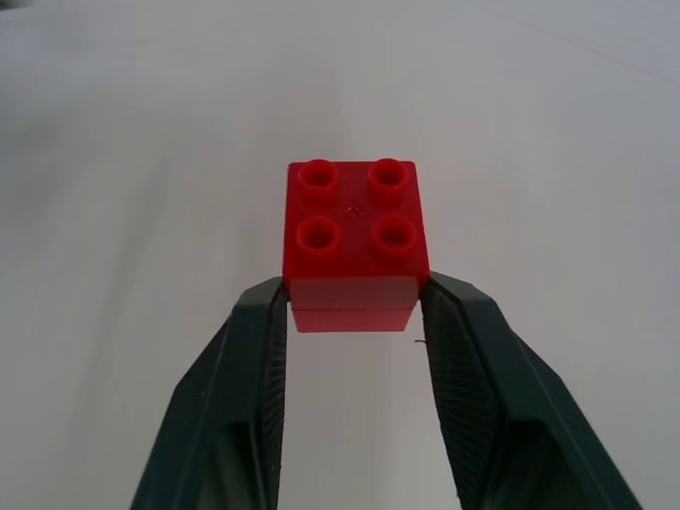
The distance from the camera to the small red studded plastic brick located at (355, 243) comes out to 9.1 centimeters.
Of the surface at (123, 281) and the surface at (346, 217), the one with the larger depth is the surface at (123, 281).
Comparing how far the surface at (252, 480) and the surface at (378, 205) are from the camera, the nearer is the surface at (252, 480).
